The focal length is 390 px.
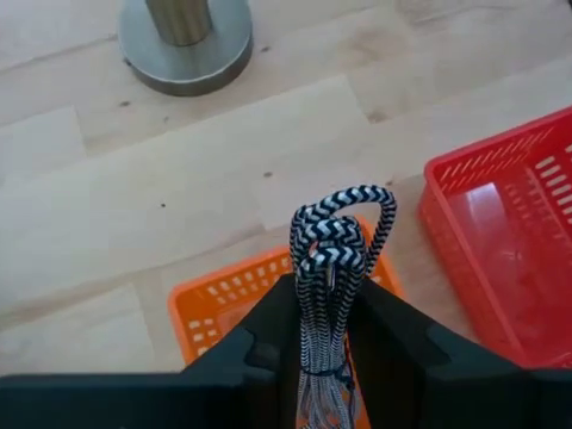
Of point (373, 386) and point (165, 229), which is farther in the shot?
point (165, 229)

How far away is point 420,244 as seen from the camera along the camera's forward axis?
0.262m

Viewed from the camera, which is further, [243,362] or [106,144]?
[106,144]

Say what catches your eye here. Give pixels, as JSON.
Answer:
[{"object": "folded black-and-white braided cable", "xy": [334, 243]}]

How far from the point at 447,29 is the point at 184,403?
343mm

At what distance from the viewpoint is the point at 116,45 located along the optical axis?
294mm

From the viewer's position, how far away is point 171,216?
0.263m

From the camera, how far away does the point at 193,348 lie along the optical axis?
0.675ft

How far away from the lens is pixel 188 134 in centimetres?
27.8

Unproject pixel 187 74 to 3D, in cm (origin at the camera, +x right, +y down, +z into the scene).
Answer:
(-6.9, -9.9, 27.2)

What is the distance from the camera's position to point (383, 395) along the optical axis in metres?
0.075

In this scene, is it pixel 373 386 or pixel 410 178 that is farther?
pixel 410 178

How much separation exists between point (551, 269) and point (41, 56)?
39.8 cm

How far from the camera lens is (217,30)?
0.278 m

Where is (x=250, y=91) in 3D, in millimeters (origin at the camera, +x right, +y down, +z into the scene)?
(-26, -92, 288)

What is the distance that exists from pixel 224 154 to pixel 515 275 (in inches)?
8.46

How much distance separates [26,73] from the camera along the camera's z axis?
0.287m

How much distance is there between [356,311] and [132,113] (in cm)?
25.0
